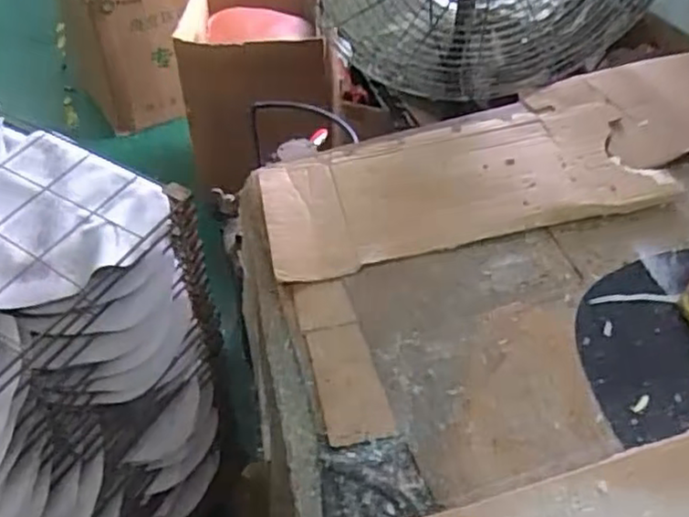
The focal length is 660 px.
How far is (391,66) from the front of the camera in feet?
4.28

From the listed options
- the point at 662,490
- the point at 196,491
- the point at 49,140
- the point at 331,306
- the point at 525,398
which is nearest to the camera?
the point at 662,490

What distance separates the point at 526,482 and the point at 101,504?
651 mm

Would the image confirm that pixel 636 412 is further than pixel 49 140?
No

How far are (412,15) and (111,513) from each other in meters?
1.01

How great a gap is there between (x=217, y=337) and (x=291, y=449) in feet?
1.30

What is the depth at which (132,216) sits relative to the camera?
931mm

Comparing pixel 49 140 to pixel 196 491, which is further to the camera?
pixel 196 491

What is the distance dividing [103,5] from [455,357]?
182.5cm

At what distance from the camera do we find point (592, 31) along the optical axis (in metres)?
1.34

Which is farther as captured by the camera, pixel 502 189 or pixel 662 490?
pixel 502 189

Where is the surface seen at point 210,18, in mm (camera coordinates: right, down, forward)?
(-436, -775, 2077)

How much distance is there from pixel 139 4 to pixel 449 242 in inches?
69.91

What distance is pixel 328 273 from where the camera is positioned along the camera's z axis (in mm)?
940

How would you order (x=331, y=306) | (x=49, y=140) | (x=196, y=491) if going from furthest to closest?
(x=196, y=491) → (x=49, y=140) → (x=331, y=306)

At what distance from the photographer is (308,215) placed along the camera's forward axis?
3.352 ft

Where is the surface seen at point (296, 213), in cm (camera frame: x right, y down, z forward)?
(-7.7, -7.2, 102.3)

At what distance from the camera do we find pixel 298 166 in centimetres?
111.6

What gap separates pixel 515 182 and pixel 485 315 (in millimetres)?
263

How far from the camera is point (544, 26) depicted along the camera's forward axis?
52.87 inches

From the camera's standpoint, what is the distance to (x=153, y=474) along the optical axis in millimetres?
1123

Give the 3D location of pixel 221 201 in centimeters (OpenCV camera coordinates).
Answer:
(-28.6, -13.4, 150.8)

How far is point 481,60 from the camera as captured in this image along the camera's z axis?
1.37 m
